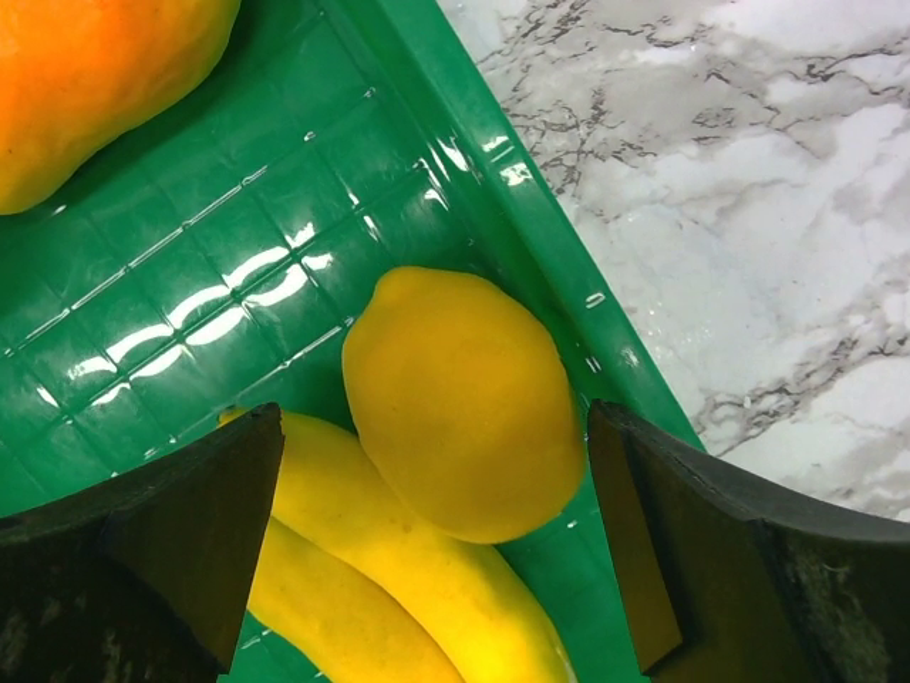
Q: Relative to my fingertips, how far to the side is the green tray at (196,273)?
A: Left 3.3 in
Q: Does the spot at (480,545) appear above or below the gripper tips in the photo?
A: Below
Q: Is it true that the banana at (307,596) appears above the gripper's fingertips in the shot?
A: No
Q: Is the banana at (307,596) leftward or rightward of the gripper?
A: Left
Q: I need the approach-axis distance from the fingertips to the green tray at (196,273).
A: About 2.3 in
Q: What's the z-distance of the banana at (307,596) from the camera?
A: About 6.8 in
